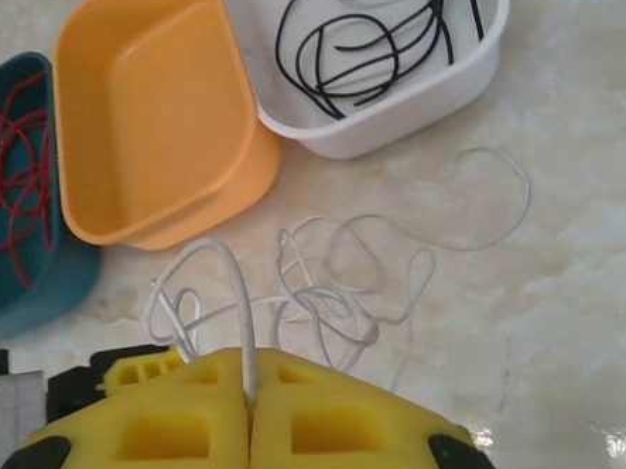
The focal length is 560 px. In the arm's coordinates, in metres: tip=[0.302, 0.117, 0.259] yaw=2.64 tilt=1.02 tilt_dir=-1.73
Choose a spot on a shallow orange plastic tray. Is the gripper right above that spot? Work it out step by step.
Shallow orange plastic tray: at (166, 150)
Where the gripper would land: (470, 429)
Offset right in the image ≈ -0.198 m
Offset up in the image ≈ 0.213 m
Image right, in the arm's axes = (cos(yaw), sin(yaw)) = (cos(2.64), sin(2.64)) = (-0.877, 0.481)
Image up, in the arm's axes = (-sin(yaw), cos(yaw)) = (-0.481, -0.877)
Move = offset right × image right + offset up × image up = -0.198 × (-0.877, 0.481) + 0.213 × (-0.481, -0.877) = (0.071, -0.282) m
Goal = tip + move = (0.302, 0.117) + (0.071, -0.282) = (0.373, -0.165) m
Length of the move = √(0.071² + (-0.282)²) = 0.291 m
Lined up (within 0.02 m)? 0.291 ≥ 0.02, so no
